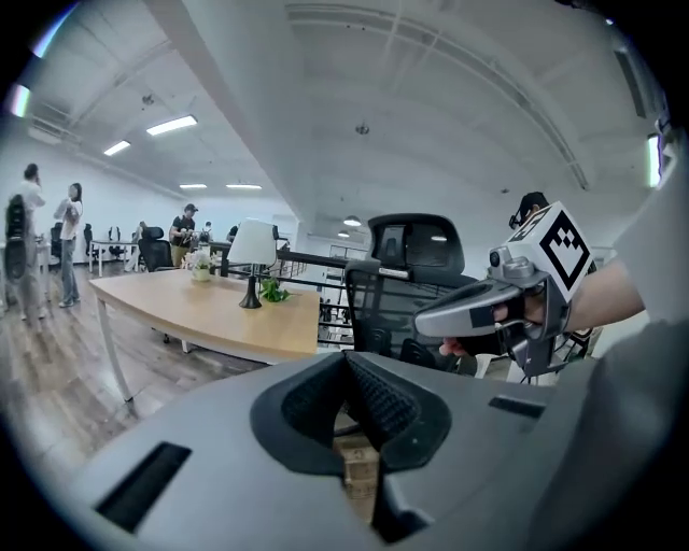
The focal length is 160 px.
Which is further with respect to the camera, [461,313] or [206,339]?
[206,339]

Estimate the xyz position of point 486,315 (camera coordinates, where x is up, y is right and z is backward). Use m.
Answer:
(-0.039, 0.131, -0.120)

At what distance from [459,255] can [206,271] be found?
1.343 m

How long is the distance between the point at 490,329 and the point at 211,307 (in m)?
0.828

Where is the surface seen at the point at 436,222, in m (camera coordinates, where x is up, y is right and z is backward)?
(0.144, 0.257, -0.408)

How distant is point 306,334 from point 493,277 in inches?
20.66

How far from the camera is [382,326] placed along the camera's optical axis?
0.629 m

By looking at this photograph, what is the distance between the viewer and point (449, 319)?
0.456 ft

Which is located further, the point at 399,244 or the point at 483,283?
the point at 399,244

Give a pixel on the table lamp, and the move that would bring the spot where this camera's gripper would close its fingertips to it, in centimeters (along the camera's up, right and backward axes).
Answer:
(252, 258), offset (11.2, -36.4, -47.1)

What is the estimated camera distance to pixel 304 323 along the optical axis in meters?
0.614

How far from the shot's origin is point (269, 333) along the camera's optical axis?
0.487 metres

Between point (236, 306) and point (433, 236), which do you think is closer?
point (433, 236)

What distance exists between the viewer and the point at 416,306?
50.5 centimetres

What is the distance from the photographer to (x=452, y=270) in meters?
0.413

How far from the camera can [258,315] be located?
60.0 cm

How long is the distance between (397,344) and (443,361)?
179 millimetres

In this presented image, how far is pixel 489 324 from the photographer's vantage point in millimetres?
118
